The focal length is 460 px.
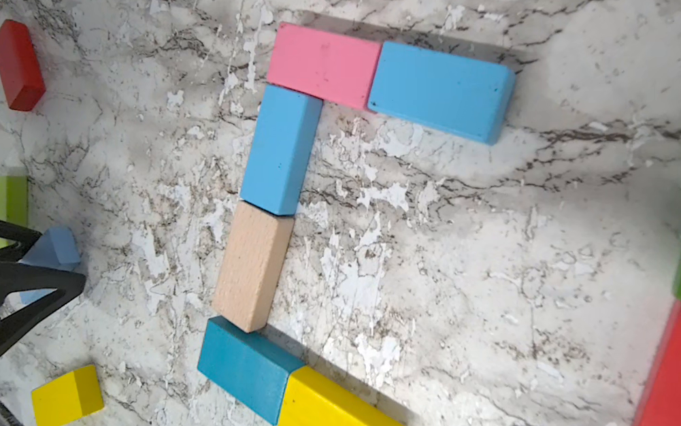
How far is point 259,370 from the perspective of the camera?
23.9cm

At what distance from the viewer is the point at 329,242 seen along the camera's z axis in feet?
0.76

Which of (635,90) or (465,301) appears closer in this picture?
(635,90)

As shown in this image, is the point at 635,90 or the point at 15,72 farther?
the point at 15,72

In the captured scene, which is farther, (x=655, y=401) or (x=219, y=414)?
(x=219, y=414)

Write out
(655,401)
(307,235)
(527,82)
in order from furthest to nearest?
(307,235) → (527,82) → (655,401)

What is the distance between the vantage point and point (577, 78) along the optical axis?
0.17 metres

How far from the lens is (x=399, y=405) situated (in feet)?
0.70

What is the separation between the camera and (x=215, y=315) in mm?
275

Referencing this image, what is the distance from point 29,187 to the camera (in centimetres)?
38.1

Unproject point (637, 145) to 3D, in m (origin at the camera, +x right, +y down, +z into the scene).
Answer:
(0.110, -0.023, 0.162)

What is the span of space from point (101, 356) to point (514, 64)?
0.32 metres

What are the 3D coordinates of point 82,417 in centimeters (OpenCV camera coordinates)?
(-17.4, 12.9, 32.4)

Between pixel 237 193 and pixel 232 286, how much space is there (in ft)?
0.16

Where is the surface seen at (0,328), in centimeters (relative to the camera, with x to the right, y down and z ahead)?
(-20.2, 6.4, 28.7)

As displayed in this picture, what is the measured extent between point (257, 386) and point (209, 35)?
0.19 m

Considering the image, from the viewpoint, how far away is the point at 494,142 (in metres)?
0.19

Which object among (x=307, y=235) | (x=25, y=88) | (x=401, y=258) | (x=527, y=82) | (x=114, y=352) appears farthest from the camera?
(x=25, y=88)

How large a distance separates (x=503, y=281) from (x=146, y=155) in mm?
236

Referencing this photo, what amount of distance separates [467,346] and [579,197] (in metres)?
0.07

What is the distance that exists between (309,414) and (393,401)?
0.135 feet

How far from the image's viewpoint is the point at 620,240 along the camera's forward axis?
165mm

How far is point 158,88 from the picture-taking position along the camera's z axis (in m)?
0.30
